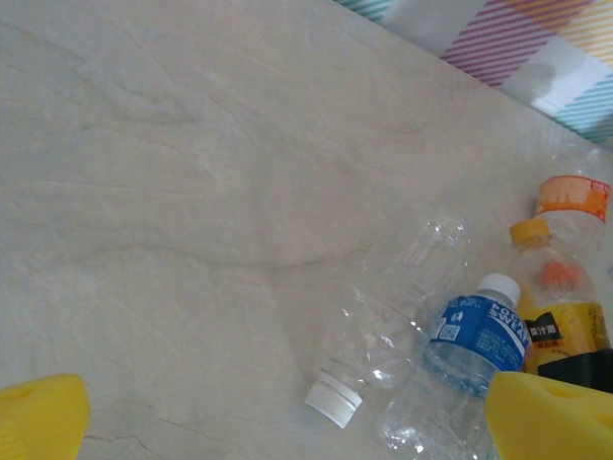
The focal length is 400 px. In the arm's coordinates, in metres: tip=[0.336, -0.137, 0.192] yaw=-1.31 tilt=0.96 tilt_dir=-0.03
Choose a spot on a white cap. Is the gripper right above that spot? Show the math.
White cap: at (330, 395)
Going straight down, the gripper lands at: (177, 419)
Gap right in the image ~ 0.086 m
Gap up in the image ~ 0.013 m
Image right, in the arm's axes = (cos(yaw), sin(yaw)) = (cos(-1.31), sin(-1.31)) = (0.258, -0.966)
Image up, in the arm's axes = (-sin(yaw), cos(yaw)) = (0.966, 0.258)
Move = gap right * image right + gap up * image up = 0.086 * (0.258, -0.966) + 0.013 * (0.966, 0.258) = (0.035, -0.080) m
Target = tip + move = (0.336, -0.137) + (0.035, -0.080) = (0.371, -0.217) m
Length of the move = sqrt(0.035**2 + (-0.080)**2) = 0.087 m
Lined up (within 0.02 m)? 0.087 >= 0.02, so no
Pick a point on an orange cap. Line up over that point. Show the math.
Orange cap: at (535, 227)
Going straight down, the gripper lands at: (177, 419)
Gap right in the image ~ 0.283 m
Gap up in the image ~ 0.154 m
Image right, in the arm's axes = (cos(yaw), sin(yaw)) = (cos(-1.31), sin(-1.31)) = (0.258, -0.966)
Image up, in the arm's axes = (-sin(yaw), cos(yaw)) = (0.966, 0.258)
Move = gap right * image right + gap up * image up = 0.283 * (0.258, -0.966) + 0.154 * (0.966, 0.258) = (0.222, -0.234) m
Target = tip + move = (0.336, -0.137) + (0.222, -0.234) = (0.558, -0.371) m
Length of the move = sqrt(0.222**2 + (-0.234)**2) = 0.323 m
Lined up already (within 0.02 m)? 0.323 >= 0.02, so no
